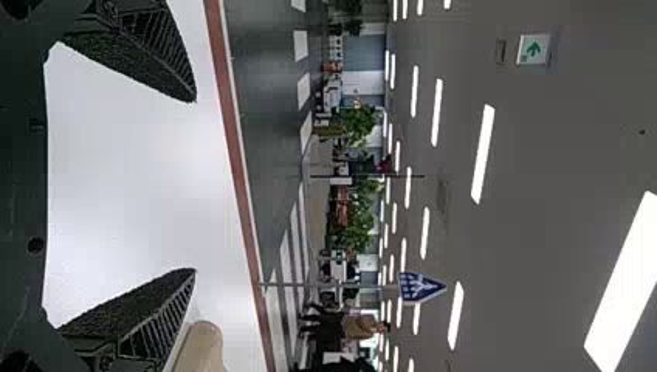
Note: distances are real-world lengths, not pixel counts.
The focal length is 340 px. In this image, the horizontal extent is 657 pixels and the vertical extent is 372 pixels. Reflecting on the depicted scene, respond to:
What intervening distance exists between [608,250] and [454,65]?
4.01 metres

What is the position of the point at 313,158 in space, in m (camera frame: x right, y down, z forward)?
(-0.363, -0.627, 8.218)

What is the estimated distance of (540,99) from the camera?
293.9 centimetres

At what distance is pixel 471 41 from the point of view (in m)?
4.64

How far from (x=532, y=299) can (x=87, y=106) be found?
3.70 m

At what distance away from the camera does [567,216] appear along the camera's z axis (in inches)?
101.17

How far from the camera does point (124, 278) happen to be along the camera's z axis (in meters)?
0.36

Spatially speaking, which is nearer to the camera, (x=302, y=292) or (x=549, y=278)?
(x=549, y=278)

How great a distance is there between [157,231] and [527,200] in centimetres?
347.3

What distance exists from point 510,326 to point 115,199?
4117mm

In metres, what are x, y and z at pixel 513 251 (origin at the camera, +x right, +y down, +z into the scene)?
(1.921, 0.700, 3.465)

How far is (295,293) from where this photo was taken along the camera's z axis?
19.459 feet

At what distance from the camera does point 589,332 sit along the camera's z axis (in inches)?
88.00

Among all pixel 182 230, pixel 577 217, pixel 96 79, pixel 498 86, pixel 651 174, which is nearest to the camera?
pixel 96 79

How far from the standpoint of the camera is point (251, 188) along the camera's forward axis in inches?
144.16

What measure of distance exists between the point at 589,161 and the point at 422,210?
5646 millimetres

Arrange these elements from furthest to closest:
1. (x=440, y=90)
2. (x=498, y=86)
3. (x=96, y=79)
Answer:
(x=440, y=90), (x=498, y=86), (x=96, y=79)

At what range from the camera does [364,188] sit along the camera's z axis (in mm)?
13356

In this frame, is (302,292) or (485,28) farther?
(302,292)

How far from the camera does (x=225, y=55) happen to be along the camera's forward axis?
2877mm

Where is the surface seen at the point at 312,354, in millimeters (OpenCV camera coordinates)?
(-368, 3800, 7483)

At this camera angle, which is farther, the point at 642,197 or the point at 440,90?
the point at 440,90

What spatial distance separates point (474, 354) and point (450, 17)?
5243mm
